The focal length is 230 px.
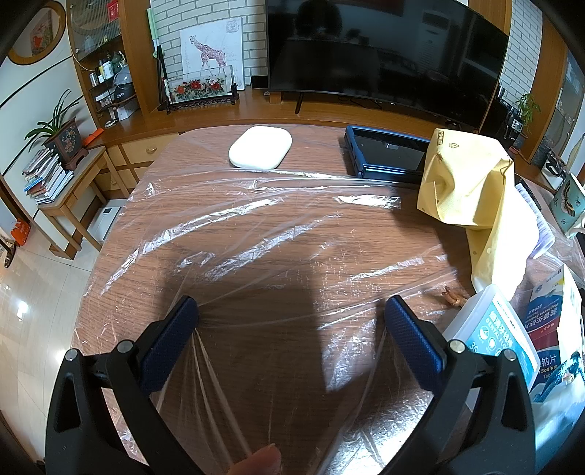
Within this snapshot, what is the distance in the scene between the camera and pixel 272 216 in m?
0.15

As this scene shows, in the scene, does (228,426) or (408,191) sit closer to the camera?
(228,426)

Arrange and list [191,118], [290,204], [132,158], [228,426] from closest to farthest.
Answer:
[228,426] → [290,204] → [191,118] → [132,158]

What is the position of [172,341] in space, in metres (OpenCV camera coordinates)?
(-0.049, 0.043, 0.078)

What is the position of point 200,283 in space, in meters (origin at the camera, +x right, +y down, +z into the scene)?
(-0.051, 0.025, 0.119)

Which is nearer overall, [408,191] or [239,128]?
[408,191]

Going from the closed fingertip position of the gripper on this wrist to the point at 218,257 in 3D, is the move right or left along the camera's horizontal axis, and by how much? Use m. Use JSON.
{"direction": "left", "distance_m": 0.043}

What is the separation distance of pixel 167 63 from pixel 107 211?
112.2 centimetres

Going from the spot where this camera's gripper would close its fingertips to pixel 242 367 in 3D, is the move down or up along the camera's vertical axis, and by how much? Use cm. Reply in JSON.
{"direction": "down", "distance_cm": 2.7}

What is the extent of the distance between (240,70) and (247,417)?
1494 mm

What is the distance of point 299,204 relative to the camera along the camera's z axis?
15.3cm

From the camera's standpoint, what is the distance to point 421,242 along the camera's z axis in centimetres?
13.5

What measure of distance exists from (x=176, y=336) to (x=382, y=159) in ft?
0.59

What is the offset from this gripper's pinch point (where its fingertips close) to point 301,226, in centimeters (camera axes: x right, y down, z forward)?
(0.7, -4.3, 1.1)

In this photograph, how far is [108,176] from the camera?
1.12 meters

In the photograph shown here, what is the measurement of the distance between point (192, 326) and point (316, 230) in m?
0.09

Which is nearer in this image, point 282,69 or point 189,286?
point 189,286

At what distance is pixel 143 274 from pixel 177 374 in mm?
67

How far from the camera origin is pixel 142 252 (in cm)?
12.9

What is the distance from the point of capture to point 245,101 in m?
1.01

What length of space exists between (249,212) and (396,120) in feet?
3.67

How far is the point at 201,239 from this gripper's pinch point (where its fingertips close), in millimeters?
66

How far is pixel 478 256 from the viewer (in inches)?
4.34

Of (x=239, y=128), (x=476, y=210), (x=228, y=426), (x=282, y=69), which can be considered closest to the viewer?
(x=228, y=426)

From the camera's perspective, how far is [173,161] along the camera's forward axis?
0.19 meters

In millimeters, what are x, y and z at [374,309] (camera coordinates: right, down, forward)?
(45, 38, 111)

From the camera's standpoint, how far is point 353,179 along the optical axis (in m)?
0.17
